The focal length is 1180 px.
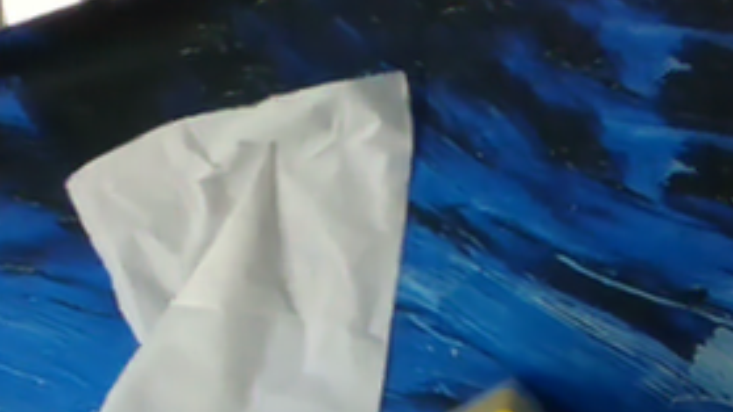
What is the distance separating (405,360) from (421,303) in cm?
2.1

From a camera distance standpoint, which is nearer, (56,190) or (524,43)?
(524,43)

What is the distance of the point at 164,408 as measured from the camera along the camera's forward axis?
0.417m

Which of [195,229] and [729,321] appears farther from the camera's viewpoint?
[195,229]

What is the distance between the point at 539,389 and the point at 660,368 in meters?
0.040

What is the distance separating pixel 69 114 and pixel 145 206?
0.146ft

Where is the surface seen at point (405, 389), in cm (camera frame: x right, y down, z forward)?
(1.3, 6.3, 40.7)

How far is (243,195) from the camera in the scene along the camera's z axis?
1.357 ft

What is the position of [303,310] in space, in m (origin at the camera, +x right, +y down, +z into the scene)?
(-0.022, 0.037, 0.411)

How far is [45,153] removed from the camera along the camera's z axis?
428mm

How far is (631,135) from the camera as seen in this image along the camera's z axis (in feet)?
1.298

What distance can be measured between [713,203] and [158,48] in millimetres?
196

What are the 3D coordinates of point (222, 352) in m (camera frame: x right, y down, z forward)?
(-0.051, 0.052, 0.414)

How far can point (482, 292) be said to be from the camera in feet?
1.323

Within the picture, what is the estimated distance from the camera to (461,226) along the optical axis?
0.404 metres

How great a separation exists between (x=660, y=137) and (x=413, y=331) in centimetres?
10.4

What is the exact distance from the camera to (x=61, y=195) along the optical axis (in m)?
0.427

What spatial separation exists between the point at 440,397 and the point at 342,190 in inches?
3.09

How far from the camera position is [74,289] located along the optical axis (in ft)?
1.403

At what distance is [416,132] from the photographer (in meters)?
0.407
